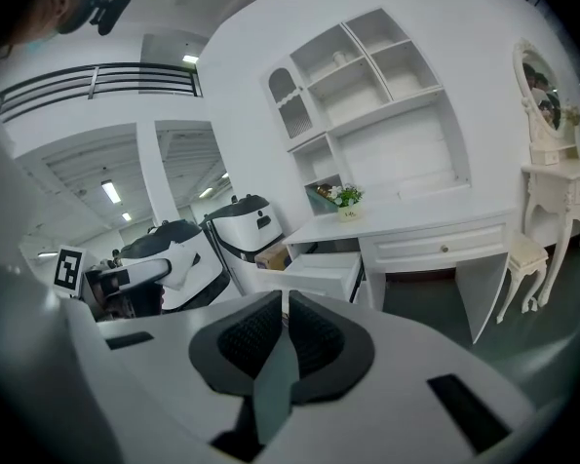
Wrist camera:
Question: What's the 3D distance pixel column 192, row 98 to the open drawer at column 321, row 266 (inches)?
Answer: 105.9

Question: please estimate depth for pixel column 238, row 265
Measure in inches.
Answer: 42.9

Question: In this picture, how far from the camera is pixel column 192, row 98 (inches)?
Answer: 55.7

